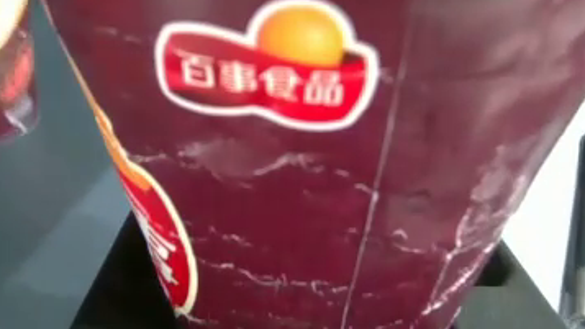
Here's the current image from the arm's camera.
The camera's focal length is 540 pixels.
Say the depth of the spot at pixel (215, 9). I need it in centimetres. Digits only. 3.8
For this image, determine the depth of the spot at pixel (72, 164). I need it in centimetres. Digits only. 33.8
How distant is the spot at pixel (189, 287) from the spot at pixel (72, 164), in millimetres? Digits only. 304
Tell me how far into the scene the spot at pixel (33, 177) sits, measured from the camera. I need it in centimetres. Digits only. 32.6
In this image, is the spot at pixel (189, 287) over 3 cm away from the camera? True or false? true
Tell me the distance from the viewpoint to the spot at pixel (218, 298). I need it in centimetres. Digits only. 6.3
